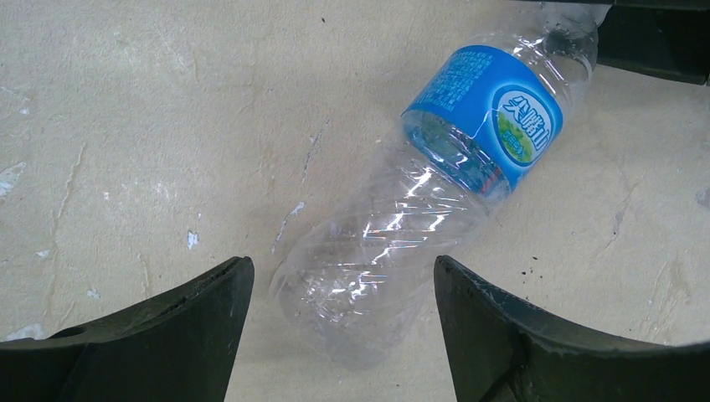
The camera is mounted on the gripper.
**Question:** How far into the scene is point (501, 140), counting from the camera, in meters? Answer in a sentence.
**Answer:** The range from the camera to point (501, 140) is 0.147 meters.

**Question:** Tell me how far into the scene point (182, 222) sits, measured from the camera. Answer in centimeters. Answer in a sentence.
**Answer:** The camera is separated from point (182, 222) by 17.7 centimeters.

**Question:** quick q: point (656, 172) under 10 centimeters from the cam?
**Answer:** no

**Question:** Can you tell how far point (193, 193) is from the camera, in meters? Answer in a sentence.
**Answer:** The range from the camera to point (193, 193) is 0.178 meters.

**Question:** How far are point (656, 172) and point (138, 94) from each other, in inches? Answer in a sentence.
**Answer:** Measured in 3D, the distance from point (656, 172) to point (138, 94) is 12.3 inches.

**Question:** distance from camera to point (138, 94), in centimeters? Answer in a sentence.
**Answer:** Point (138, 94) has a depth from the camera of 17.0 centimeters.

